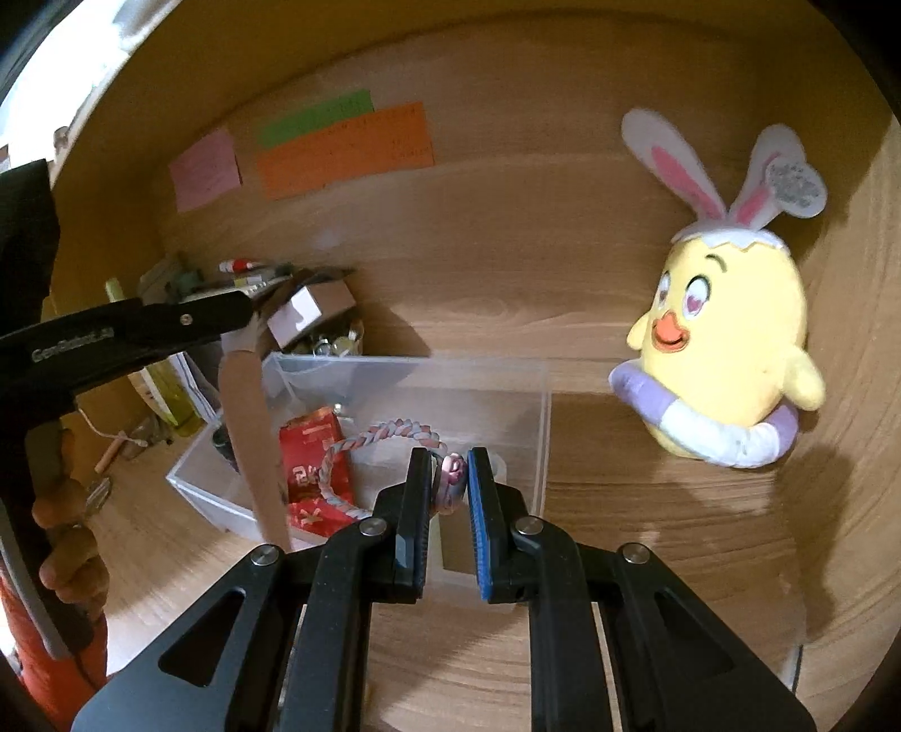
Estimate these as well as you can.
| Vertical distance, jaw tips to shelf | 12 cm. |
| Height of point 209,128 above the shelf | 35 cm. |
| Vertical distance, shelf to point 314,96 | 32 cm. |
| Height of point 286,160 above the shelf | 26 cm. |
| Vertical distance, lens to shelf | 22 cm. |
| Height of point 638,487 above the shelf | 0 cm. |
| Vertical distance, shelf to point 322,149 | 25 cm. |
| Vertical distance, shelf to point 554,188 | 18 cm. |
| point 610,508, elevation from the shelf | 0 cm. |
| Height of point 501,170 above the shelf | 20 cm. |
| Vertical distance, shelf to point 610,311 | 6 cm. |
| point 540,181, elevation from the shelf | 19 cm. |
